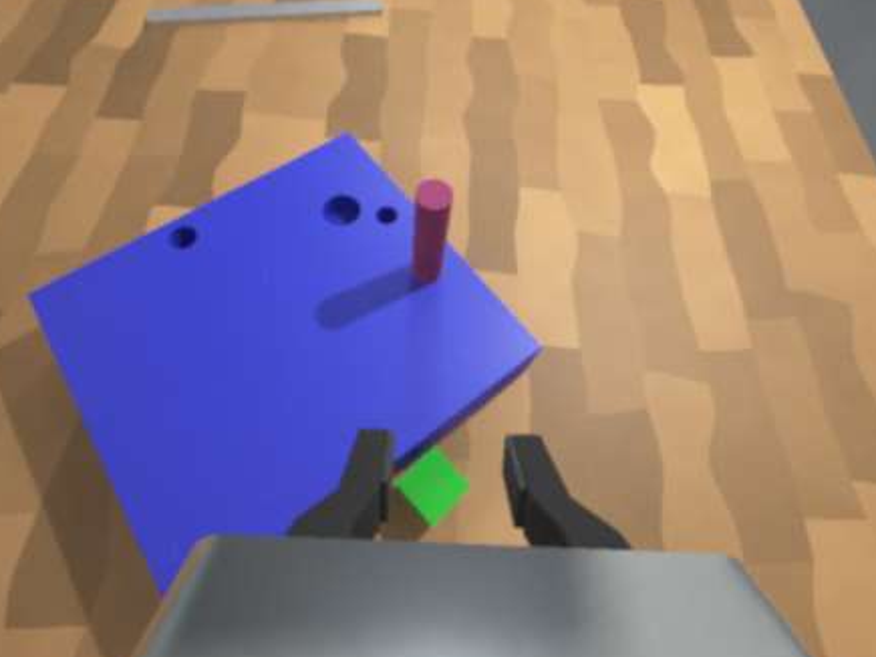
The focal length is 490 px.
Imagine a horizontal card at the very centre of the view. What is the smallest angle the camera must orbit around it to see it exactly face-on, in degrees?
23°.
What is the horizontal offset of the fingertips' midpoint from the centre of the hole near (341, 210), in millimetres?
160 mm.
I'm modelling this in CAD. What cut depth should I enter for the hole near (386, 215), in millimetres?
12 mm.
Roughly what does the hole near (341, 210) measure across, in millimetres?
23 mm.
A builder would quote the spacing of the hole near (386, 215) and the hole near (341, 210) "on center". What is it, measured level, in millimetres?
27 mm.
